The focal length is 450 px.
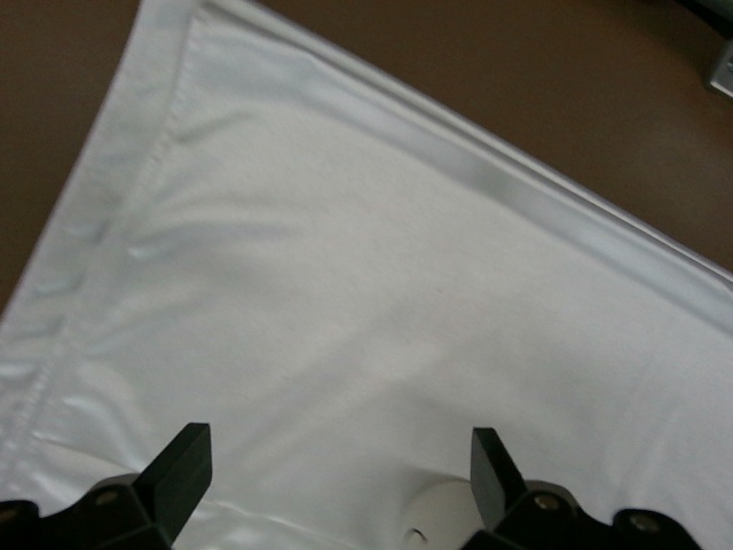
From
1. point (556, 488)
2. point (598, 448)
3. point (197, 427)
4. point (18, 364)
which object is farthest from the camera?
point (598, 448)

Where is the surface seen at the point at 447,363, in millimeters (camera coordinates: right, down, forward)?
(63, 68, 362)

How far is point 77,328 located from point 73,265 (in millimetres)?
49

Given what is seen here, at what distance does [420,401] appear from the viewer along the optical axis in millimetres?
364

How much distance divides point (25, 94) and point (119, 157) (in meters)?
0.077

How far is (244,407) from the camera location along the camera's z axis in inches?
13.99

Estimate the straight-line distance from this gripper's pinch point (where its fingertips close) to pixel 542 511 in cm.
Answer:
8.1

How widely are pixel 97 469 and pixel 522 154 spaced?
420 mm

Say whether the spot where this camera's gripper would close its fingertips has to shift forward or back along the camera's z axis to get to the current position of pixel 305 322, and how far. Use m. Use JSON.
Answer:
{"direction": "forward", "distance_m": 0.187}

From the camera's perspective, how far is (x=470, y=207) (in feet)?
1.142

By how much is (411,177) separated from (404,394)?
0.572 ft

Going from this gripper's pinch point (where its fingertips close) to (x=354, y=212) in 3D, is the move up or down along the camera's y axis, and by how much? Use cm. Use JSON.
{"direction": "up", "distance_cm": 11.4}

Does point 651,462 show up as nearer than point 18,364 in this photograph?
No

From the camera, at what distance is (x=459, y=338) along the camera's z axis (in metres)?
0.360

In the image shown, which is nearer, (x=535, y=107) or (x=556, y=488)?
(x=556, y=488)

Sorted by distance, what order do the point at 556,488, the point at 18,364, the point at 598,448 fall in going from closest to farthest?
the point at 556,488 < the point at 18,364 < the point at 598,448

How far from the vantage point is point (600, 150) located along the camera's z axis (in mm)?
348

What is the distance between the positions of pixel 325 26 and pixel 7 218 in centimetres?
27.7

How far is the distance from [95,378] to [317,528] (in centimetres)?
21.8

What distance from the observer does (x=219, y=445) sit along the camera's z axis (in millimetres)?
357

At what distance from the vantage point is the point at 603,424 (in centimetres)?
37.7

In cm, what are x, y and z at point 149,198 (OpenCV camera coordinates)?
(-16.6, -6.1, 33.3)

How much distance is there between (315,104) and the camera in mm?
332

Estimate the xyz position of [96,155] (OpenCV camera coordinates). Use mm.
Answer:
(-203, -93, 327)

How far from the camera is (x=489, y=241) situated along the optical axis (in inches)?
13.86

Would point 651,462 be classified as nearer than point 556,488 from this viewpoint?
No

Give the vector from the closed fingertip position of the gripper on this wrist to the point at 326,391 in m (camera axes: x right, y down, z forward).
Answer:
(-0.024, 0.028, 0.194)
